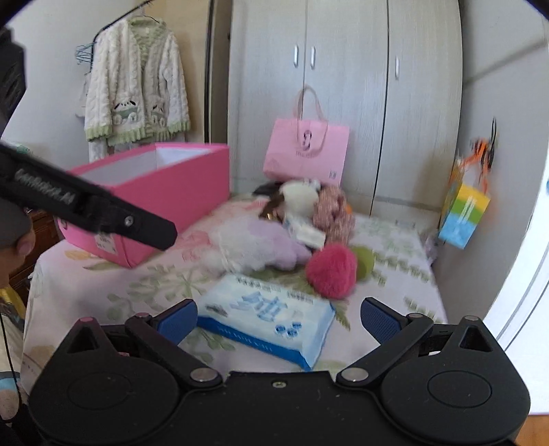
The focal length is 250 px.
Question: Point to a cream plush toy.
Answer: (299, 196)

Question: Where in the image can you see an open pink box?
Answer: (172, 192)

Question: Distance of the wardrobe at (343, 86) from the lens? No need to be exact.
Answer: 89 centimeters

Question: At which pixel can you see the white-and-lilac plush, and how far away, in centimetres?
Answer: (254, 244), 27 centimeters

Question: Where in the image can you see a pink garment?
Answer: not in the image

